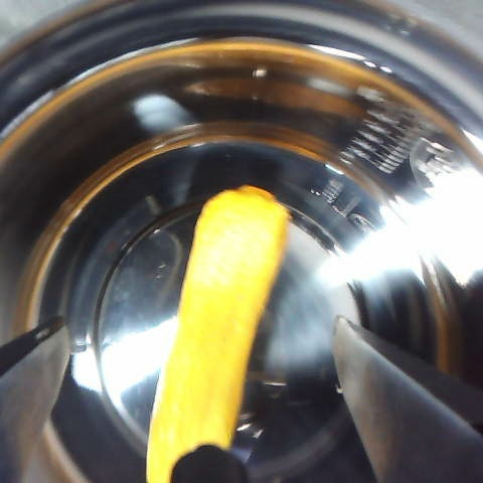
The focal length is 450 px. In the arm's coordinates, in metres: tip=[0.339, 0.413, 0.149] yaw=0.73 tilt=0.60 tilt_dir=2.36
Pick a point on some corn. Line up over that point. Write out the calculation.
Corn: at (224, 313)
Spot straight below the gripper: (205, 333)
Gap right in the image ≈ 0.008 m
Gap up in the image ≈ 0.008 m
Image right, in the arm's axes = (cos(yaw), sin(yaw)) = (cos(0.73), sin(0.73)) = (0.745, 0.667)
Image up, in the arm's axes = (-sin(yaw), cos(yaw)) = (-0.667, 0.745)
Move = gap right × image right + gap up × image up = 0.008 × (0.745, 0.667) + 0.008 × (-0.667, 0.745) = (0.001, 0.011) m
Target = tip + move = (0.339, 0.413) + (0.001, 0.011) = (0.340, 0.424) m
Length of the move = √(0.001² + 0.011²) = 0.011 m
Already lined up (within 0.02 m)? 0.011 < 0.02, so yes
